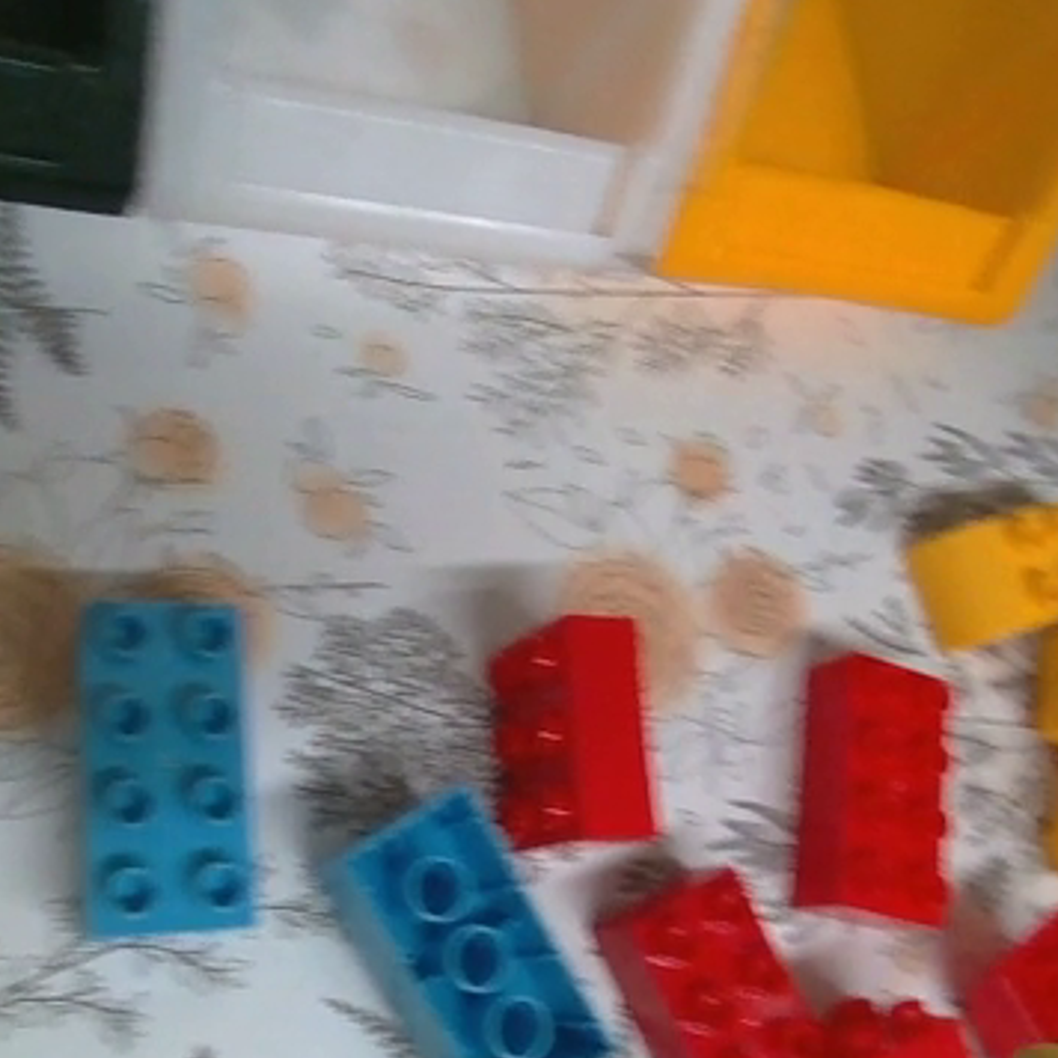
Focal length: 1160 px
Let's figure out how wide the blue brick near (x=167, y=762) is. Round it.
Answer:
I'd say 3cm.
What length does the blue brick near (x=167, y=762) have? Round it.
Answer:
Around 6cm long.
